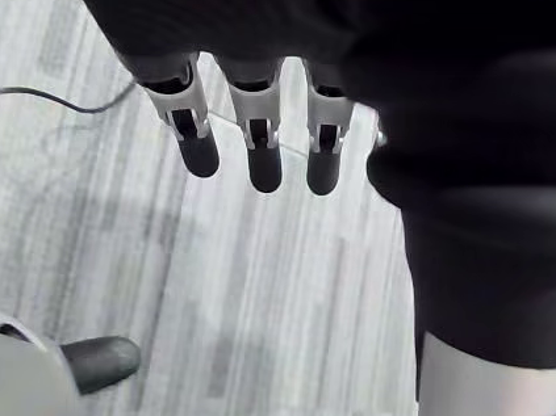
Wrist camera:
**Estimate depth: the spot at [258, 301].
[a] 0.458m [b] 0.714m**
[b]

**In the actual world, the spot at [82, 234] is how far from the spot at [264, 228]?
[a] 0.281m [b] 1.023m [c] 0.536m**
[a]

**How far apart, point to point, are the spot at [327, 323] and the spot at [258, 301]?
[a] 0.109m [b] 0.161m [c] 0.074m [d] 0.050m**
[b]

